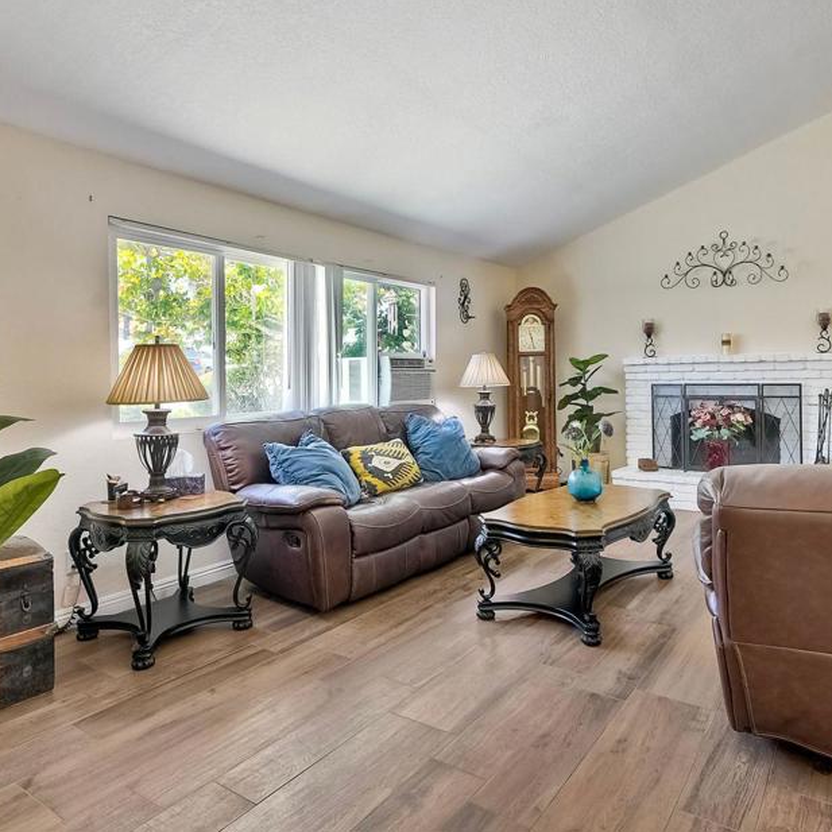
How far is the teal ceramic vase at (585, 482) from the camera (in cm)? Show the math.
Edges: (585, 457), (585, 502)
True span ≈ 23.6 cm
Apparent span = 502 - 457 = 45 px
Focal length ≈ 620 px
Distance = focal length * true span / apparent span = 620 * 23.6 / 45 = 325.2 cm
